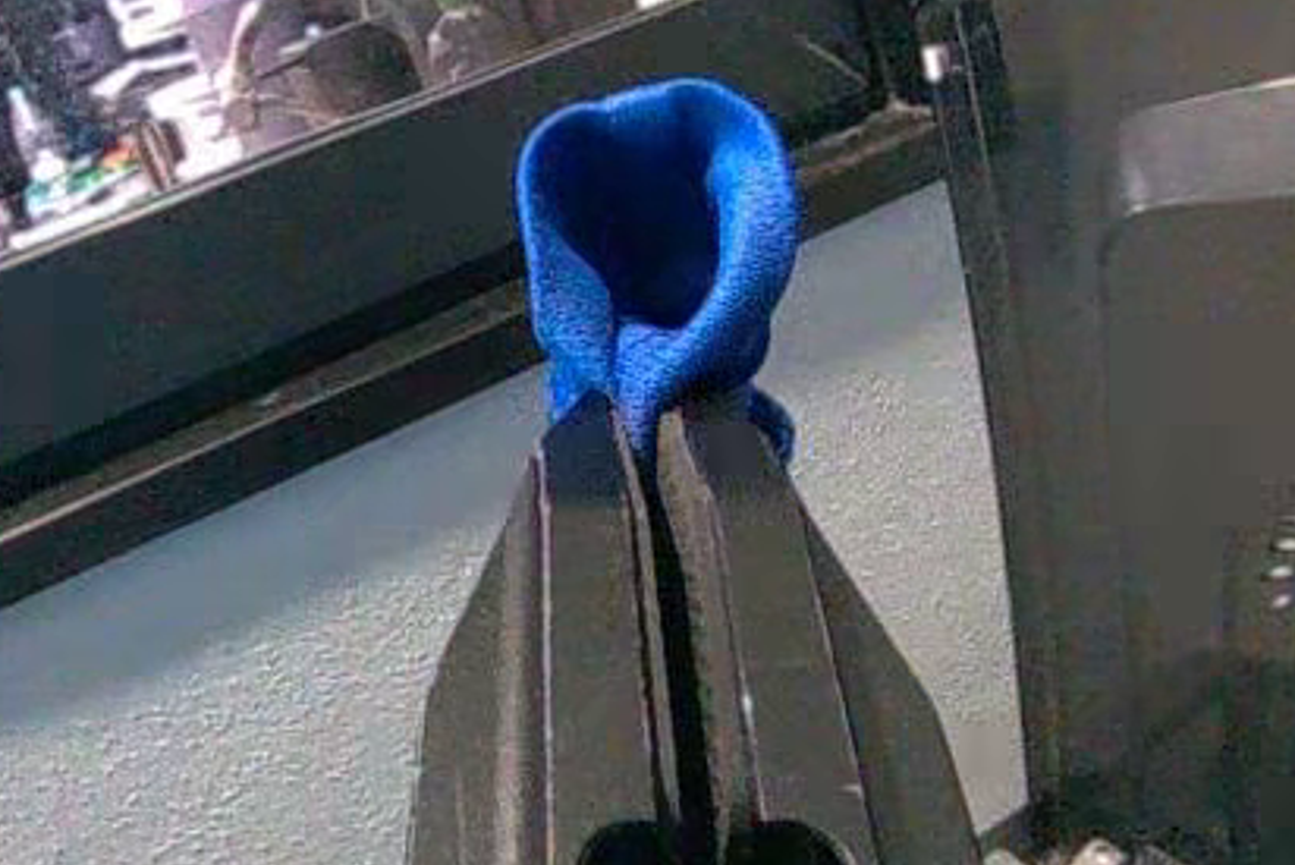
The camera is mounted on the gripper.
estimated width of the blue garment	24 millimeters
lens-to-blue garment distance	119 millimeters
